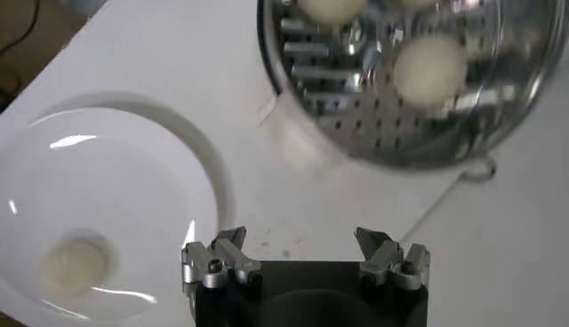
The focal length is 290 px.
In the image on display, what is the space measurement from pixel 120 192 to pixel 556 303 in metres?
0.565

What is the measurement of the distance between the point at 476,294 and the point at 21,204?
0.639 meters

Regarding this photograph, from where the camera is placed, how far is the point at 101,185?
1.413ft

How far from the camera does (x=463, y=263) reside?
0.417 m

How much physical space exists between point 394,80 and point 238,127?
0.780 feet

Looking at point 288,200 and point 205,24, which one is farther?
point 288,200

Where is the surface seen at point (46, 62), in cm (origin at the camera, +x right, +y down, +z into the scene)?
(-86.3, -36.5, 103.2)

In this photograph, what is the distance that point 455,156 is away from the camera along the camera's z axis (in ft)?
0.976

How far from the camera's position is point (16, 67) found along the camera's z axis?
1.021 meters

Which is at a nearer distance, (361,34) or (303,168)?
(361,34)

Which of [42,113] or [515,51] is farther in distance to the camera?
[42,113]

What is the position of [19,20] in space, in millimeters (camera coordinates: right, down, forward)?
(-935, -500, 1010)

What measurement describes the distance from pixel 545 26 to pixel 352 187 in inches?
12.35

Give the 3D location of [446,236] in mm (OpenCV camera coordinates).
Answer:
(260, 118, 473)

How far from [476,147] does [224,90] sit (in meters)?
0.338

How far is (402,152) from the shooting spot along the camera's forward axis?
34.5cm

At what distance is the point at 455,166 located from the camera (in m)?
0.284

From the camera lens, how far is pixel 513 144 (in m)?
0.514

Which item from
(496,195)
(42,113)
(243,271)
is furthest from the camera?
(496,195)

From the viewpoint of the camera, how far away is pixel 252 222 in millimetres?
484

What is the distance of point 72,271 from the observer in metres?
0.423

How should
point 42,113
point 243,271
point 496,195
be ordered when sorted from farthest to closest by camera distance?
point 496,195, point 42,113, point 243,271

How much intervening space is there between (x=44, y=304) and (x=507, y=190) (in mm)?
741
